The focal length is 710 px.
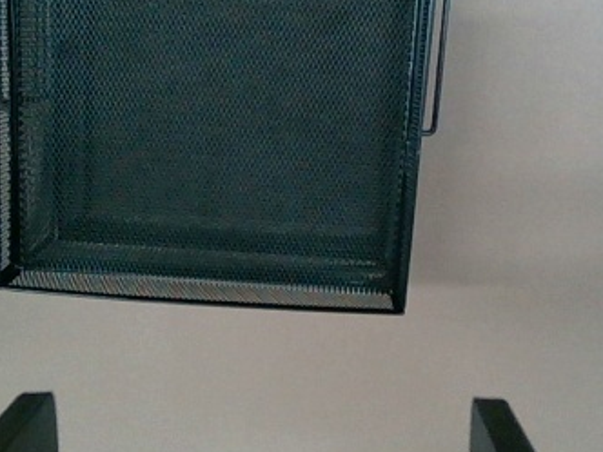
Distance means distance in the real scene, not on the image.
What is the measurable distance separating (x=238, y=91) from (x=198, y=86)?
31 mm

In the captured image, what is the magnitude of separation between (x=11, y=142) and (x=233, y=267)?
0.160 metres

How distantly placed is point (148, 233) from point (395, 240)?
21.2 cm

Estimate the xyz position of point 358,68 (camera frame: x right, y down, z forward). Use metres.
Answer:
(0.044, -0.121, 0.531)

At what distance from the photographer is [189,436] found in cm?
62.5

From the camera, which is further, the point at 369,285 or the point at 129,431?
the point at 129,431

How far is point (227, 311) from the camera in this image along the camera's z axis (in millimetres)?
593

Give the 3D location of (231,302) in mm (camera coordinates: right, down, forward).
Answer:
(-41, 44, 423)

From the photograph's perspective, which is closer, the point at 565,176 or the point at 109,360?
the point at 565,176

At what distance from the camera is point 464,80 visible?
0.537m

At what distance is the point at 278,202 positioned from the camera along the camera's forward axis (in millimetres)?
560

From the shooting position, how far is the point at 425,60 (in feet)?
1.304

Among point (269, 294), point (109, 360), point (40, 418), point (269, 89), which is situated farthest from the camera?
point (109, 360)

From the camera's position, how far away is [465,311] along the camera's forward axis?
1.931 ft

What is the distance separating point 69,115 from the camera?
515 mm

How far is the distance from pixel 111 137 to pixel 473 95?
283mm

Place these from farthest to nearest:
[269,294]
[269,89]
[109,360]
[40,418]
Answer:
1. [109,360]
2. [269,89]
3. [269,294]
4. [40,418]

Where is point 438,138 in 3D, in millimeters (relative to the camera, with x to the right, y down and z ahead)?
(108, -69, 550)

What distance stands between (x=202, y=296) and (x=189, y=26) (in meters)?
0.219

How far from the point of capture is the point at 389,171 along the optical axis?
0.552m

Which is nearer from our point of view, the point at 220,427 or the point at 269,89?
the point at 269,89

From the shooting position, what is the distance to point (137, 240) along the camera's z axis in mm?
555

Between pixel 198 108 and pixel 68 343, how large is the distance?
23.1 centimetres
